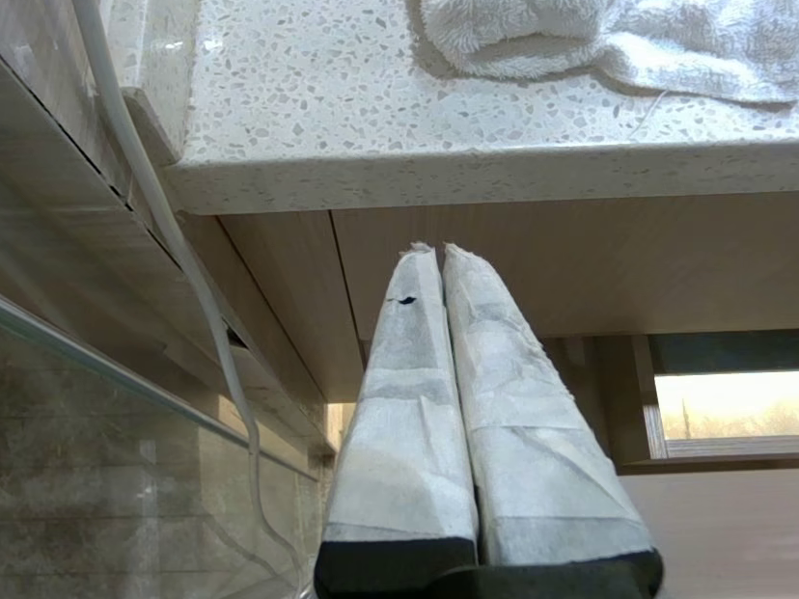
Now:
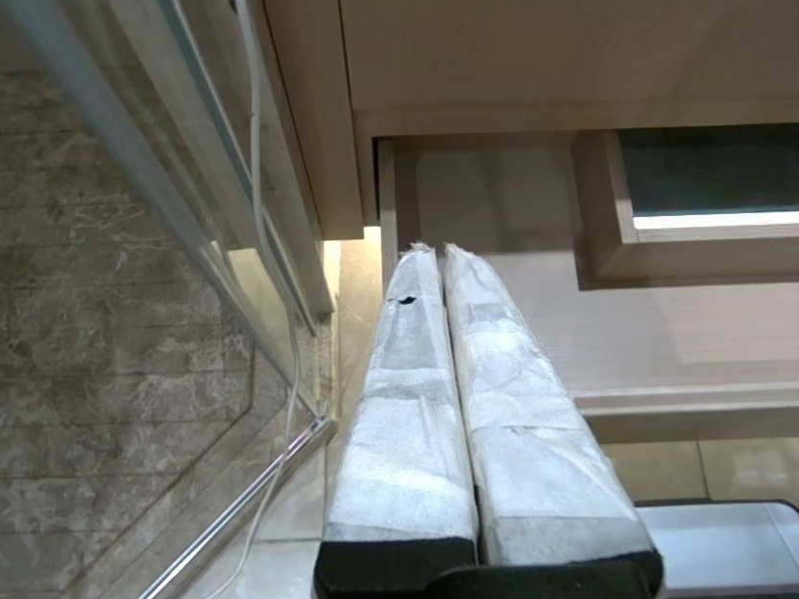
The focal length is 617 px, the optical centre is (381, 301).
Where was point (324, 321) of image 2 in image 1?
[330, 461]
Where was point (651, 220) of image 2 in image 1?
[680, 383]
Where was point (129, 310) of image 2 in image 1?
[126, 444]
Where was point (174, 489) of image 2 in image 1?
out of view
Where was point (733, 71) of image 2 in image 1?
[789, 318]
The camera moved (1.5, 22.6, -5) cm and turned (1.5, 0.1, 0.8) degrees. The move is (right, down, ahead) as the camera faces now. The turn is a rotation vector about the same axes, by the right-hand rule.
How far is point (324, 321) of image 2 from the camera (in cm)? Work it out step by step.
In image 1: (330, 461)
Lens distortion: small
Corrected for the turn = (330, 461) rotated by (-1.5, -0.1, -0.8) degrees = (331, 479)
Shift in y = 479 - 321 = 158 px
Pixels from centre = 479 - 301 = 178 px
Depth = (focal length * move down - pixels from centre * move ahead) / shift = (617 * 22.6 - 178 * (-5)) / 158 = (13944.2 - (-890)) / 158 = 14834.2 / 158 = 93.9 cm
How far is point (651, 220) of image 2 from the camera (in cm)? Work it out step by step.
In image 1: (680, 383)
Lens distortion: small
Corrected for the turn = (680, 383) rotated by (-1.5, -0.1, -0.8) degrees = (681, 395)
Shift in y = 395 - 220 = 175 px
Pixels from centre = 395 - 301 = 94 px
Depth = (focal length * move down - pixels from centre * move ahead) / shift = (617 * 22.6 - 94 * (-5)) / 175 = (13944.2 - (-470)) / 175 = 14414.2 / 175 = 82.4 cm
